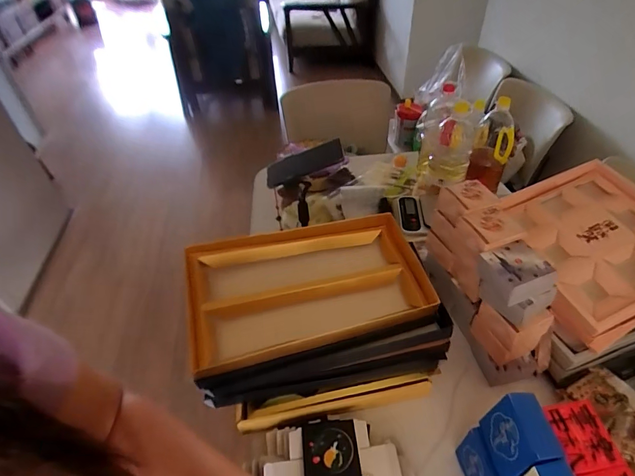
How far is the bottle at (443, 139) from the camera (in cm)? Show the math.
Opposite edges: (457, 102), (443, 185)
Physical size ≈ 23.4 cm
Size in the image = √((457 − 443)² + (185 − 102)²) = 84 px
Focal length ≈ 380 px
Distance from the camera = focal length × physical size ÷ size in the image = 380 × 23.4 ÷ 84 = 105.9 cm
